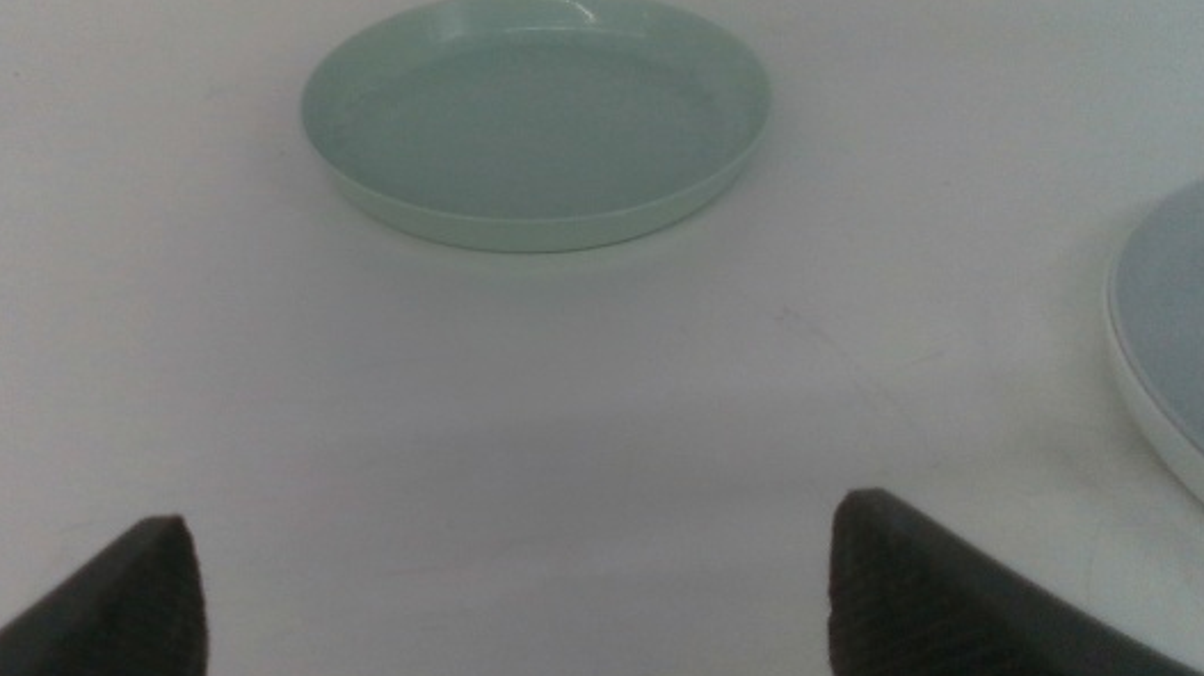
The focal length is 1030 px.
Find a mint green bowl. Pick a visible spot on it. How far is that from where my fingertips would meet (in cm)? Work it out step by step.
Where the fingertips would meet: pixel (535, 566), depth: about 11.9 cm
Mint green bowl: pixel (533, 119), depth: about 43.3 cm
Ahead = object depth - fingertip depth = 43.3 - 11.9 = 31.4 cm
Right of the fingertips: about 0.9 cm
Down from the fingertips: about -11.2 cm
Total distance = sqrt(ahead^2 + right^2 + down^2) = sqrt(31.4^2 + 0.9^2 + (-11.2)^2) = 33.3 cm
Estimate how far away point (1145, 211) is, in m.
0.36
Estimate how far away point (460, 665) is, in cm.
24.3
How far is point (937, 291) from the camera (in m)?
0.34
